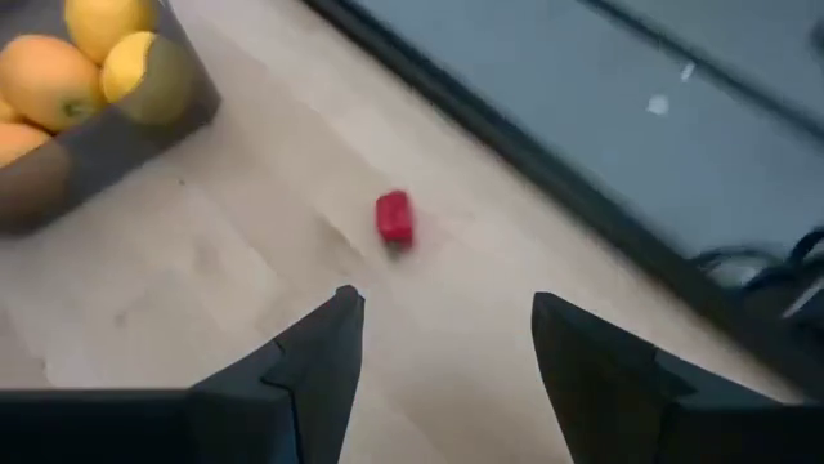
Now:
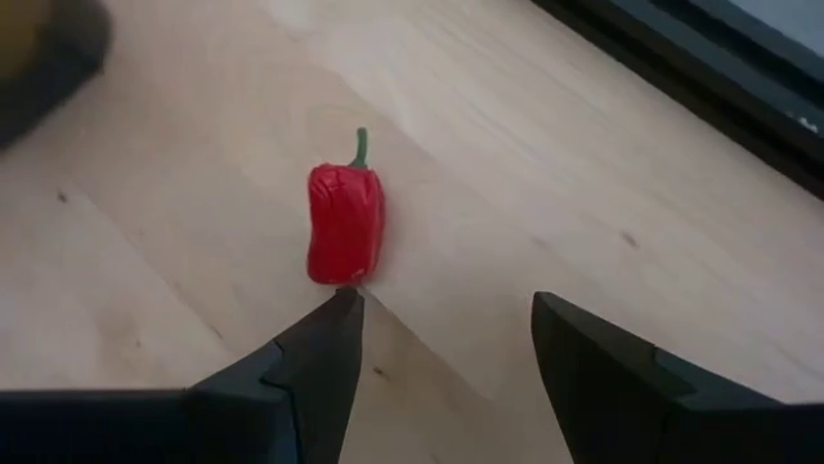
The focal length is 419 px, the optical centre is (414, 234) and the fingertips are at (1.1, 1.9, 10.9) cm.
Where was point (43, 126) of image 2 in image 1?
[175, 147]
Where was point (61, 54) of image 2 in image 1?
[195, 113]
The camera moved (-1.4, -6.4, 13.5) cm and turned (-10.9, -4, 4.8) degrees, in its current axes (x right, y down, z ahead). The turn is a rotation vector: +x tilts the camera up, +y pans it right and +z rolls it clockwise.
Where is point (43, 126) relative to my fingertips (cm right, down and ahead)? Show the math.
Match in image 1: (175, 147)
Lens distortion: small
Without the rotation = (175, 147) rotated by (10.9, 4, -4.8) degrees = (191, 85)
Shift in x = 191 − 43 = 148 px
Pixels from centre = 191 − 414 = -223 px
Depth = (focal length × move right − pixels from centre × move ahead) ÷ shift = (419 × (-1.4) − (-223) × 13.5) ÷ 148 = (-586.6 − (-3010.5)) ÷ 148 = 2423.9 ÷ 148 = 16.4 cm
Right of the camera ≈ -14.8 cm
Down from the camera ≈ -4.3 cm
Offset = (right, down, depth) − fingertips = (-14.8, -4.3, 16.4) − (1.1, 1.9, 10.9) = (-15.9, -6.2, 5.5) cm
Between the fingers? no
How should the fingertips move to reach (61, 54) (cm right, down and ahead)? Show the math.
Match in image 1: (195, 113)
Lens distortion: small
Without the rotation = (195, 113) rotated by (10.9, 4, -4.8) degrees = (204, 46)
Shift in x = 204 − 61 = 143 px
Pixels from centre = 204 − 414 = -210 px
Depth = (focal length × move right − pixels from centre × move ahead) ÷ shift = (419 × (-1.4) − (-210) × 13.5) ÷ 143 = (-586.6 − (-2835)) ÷ 143 = 2248.4 ÷ 143 = 15.7 cm
Right of the camera ≈ -13.4 cm
Down from the camera ≈ -6.8 cm
Offset = (right, down, depth) − fingertips = (-13.4, -6.8, 15.7) − (1.1, 1.9, 10.9) = (-14.5, -8.7, 4.8) cm
Between the fingers? no
